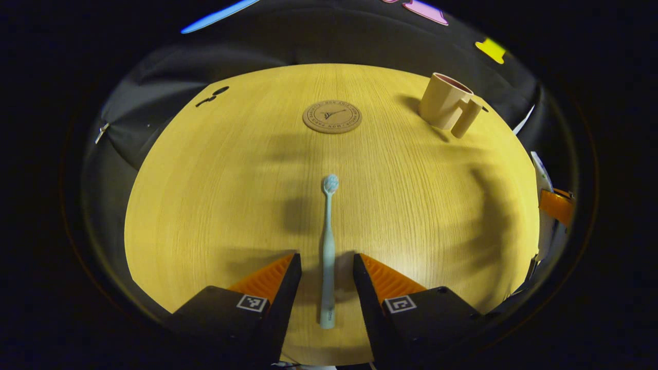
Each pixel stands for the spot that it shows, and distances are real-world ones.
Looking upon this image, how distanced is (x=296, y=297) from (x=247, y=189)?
14.3 centimetres

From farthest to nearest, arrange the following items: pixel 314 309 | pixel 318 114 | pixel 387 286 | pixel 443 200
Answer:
pixel 318 114 → pixel 443 200 → pixel 314 309 → pixel 387 286

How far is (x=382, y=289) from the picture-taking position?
85 millimetres

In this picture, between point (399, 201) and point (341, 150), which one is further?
point (341, 150)

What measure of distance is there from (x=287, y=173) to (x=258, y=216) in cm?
6.3

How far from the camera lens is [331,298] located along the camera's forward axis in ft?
0.396

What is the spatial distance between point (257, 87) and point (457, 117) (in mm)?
424

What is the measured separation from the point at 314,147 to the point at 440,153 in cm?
18.9

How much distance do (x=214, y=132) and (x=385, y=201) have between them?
0.297 meters

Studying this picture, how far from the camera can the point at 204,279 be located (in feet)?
0.401

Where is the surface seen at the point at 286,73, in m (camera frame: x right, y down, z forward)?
(-0.111, -0.346, 0.321)

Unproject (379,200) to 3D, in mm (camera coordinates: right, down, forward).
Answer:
(55, 13, 170)

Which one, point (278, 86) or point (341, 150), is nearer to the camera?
point (341, 150)

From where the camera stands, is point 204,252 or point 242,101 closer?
point 204,252

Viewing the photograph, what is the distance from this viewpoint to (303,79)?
0.983 ft

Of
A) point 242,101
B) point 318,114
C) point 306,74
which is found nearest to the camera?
point 318,114

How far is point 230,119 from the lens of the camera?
0.775 feet

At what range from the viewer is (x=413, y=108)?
254mm

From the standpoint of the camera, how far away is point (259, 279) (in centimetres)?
9.4

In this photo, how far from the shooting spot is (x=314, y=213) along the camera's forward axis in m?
0.164

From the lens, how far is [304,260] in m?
0.142

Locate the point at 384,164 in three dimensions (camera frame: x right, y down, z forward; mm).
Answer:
(69, -35, 192)

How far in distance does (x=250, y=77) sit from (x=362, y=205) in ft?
1.607
